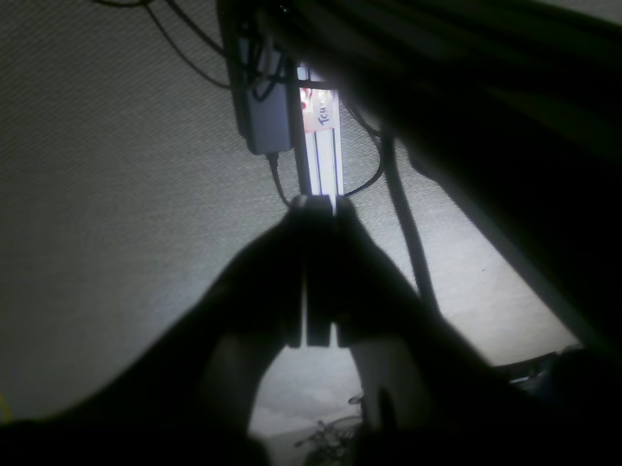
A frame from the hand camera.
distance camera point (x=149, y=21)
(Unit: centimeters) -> about 48.5 cm
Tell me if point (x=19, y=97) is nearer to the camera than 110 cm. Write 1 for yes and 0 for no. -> 1
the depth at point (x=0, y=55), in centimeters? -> about 47.9 cm
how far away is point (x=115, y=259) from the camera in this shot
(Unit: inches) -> about 28.3 in
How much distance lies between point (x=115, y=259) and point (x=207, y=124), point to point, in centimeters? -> about 35.1 cm
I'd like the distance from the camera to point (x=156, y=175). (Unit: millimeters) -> about 624 mm
